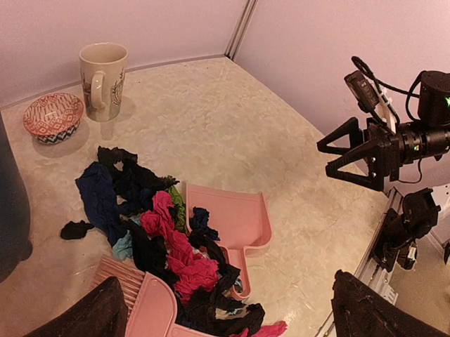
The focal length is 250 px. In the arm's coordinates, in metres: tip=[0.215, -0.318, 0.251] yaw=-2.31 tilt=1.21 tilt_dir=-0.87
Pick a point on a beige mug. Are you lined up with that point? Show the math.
Beige mug: pixel (102, 74)
Going straight down, the gripper lands at: (170, 329)
Gap right in the image ≈ -0.175 m
Gap up in the image ≈ 0.338 m
Image right, in the arm's axes = (cos(yaw), sin(yaw)) = (cos(-2.31), sin(-2.31)) = (-0.674, -0.739)
Image up, in the arm's axes = (-sin(yaw), cos(yaw)) = (0.739, -0.674)
Move = gap right · image right + gap up · image up = -0.175 · (-0.674, -0.739) + 0.338 · (0.739, -0.674) = (0.368, -0.098) m
Target = tip + move = (0.215, -0.318) + (0.368, -0.098) = (0.583, -0.416) m
Distance to move = √(0.368² + (-0.098)²) = 0.381 m
Lined up (within 0.02 m)? 0.381 ≥ 0.02, so no
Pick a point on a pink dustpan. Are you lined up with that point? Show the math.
Pink dustpan: pixel (238, 214)
Going straight down, the gripper lands at: (170, 329)
Gap right in the image ≈ 0.100 m
Gap up in the image ≈ 0.196 m
Image right, in the arm's axes = (cos(yaw), sin(yaw)) = (cos(-2.31), sin(-2.31)) = (-0.674, -0.739)
Image up, in the arm's axes = (-sin(yaw), cos(yaw)) = (0.739, -0.674)
Move = gap right · image right + gap up · image up = 0.100 · (-0.674, -0.739) + 0.196 · (0.739, -0.674) = (0.077, -0.206) m
Target = tip + move = (0.215, -0.318) + (0.077, -0.206) = (0.292, -0.524) m
Distance to move = √(0.077² + (-0.206)²) = 0.220 m
Lined up (within 0.02 m)? 0.220 ≥ 0.02, so no
